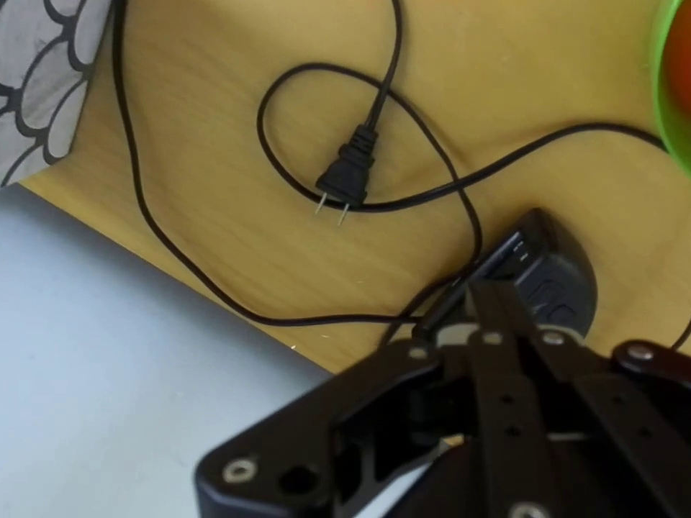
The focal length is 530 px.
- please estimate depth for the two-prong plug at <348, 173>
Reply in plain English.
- From where the picture was taken, the two-prong plug at <348, 173> is about 25.7 centimetres away.
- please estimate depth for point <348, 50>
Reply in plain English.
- From where the picture was taken, point <348, 50> is about 24.3 centimetres away.
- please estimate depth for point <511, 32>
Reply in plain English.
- From where the picture was taken, point <511, 32> is about 22.6 centimetres away.
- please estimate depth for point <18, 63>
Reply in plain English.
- From where the picture was taken, point <18, 63> is about 22.1 centimetres away.
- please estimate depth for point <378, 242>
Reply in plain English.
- From where the picture was taken, point <378, 242> is about 28.9 centimetres away.
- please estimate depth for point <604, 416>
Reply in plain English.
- From where the picture was taken, point <604, 416> is about 8.8 centimetres away.
